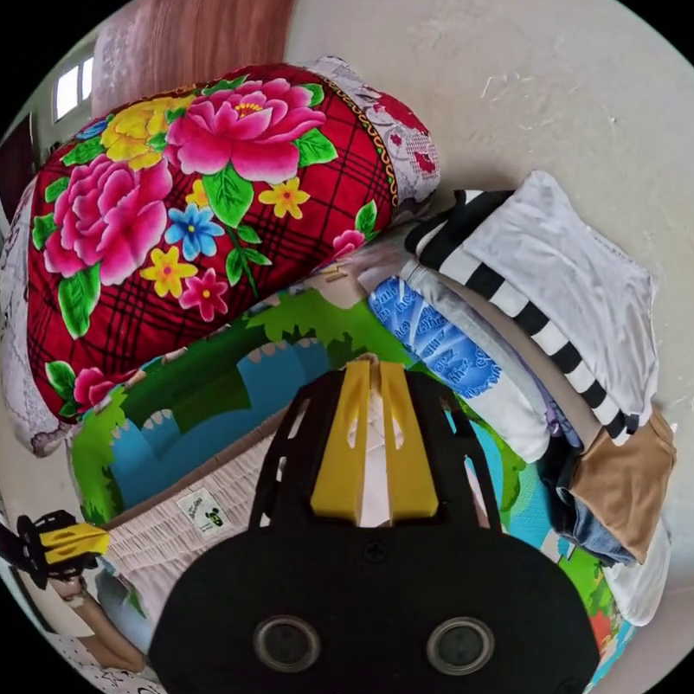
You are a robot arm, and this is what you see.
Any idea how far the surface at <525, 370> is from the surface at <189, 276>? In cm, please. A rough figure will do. 64cm
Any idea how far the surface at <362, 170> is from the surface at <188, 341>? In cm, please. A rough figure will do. 51cm
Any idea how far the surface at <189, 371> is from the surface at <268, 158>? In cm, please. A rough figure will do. 44cm
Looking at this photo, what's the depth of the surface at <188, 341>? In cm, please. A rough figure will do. 43cm
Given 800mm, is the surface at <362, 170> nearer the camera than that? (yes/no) Yes
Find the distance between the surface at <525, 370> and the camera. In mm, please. 382mm
